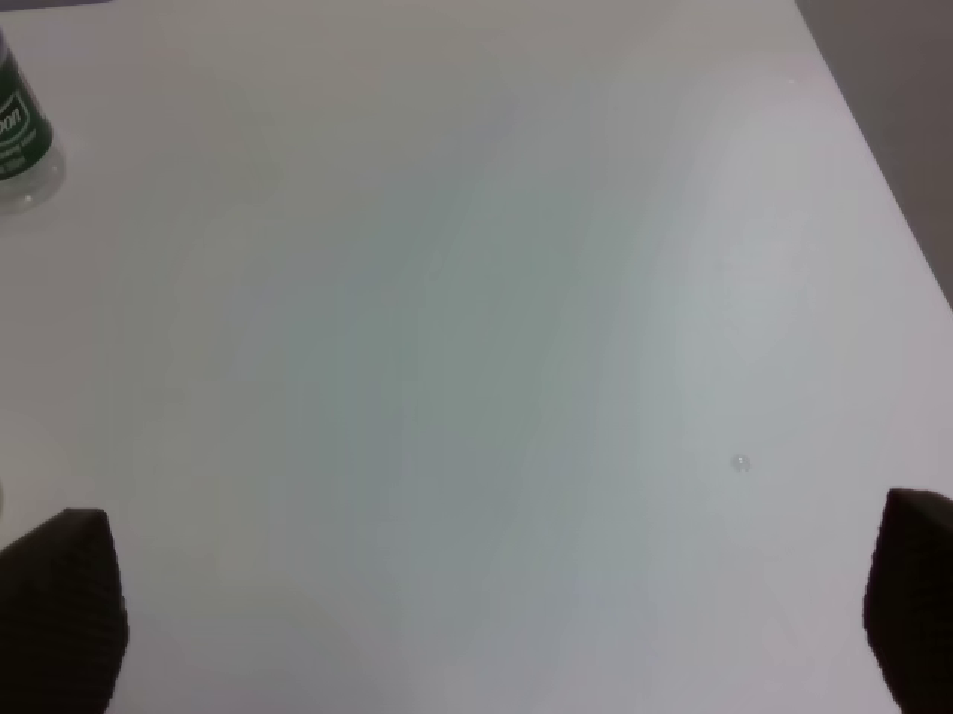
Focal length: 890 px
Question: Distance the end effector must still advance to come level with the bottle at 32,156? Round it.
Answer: Estimated 14 inches.

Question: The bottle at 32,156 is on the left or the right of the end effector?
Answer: For the bottle at 32,156, it's left.

